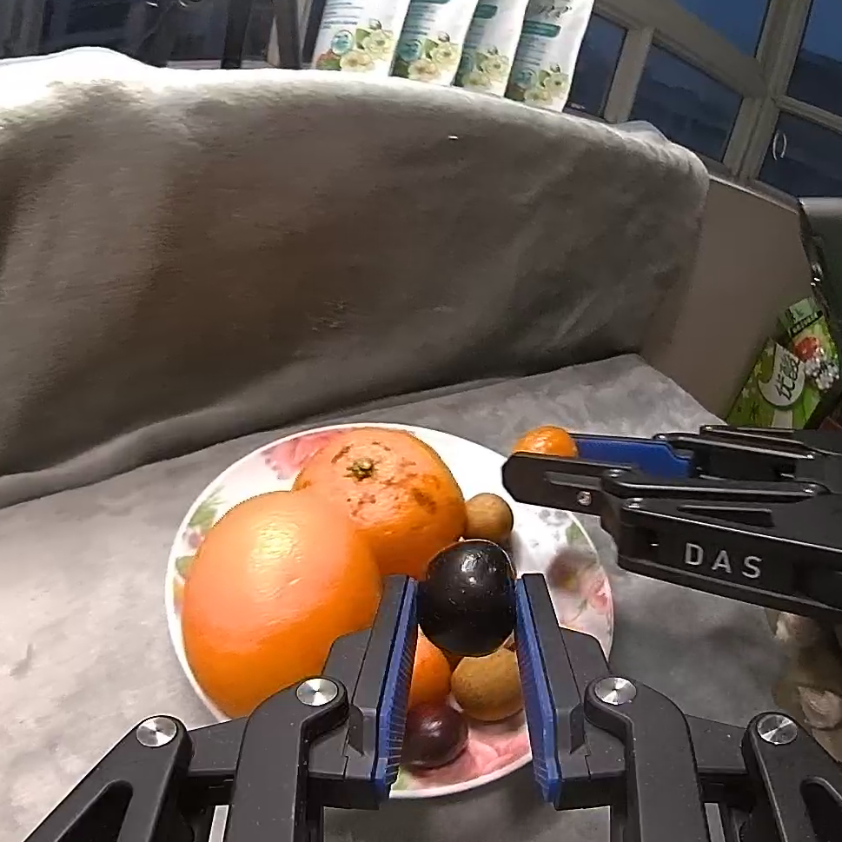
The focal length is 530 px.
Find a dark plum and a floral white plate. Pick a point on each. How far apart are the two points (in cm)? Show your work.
Dark plum: pixel (467, 596), depth ~ 11.1 cm
Floral white plate: pixel (584, 560), depth ~ 22.9 cm
Difference across the image ~ 5.5 cm
Depth difference = 22.9 - 11.1 = 11.8 cm
Straight-line distance = sqrt(difference across the image**2 + depth difference**2) = sqrt(5.5**2 + 11.8**2) = 13.0 cm
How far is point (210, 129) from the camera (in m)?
0.178
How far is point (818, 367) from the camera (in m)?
0.611
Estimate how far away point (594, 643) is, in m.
0.095
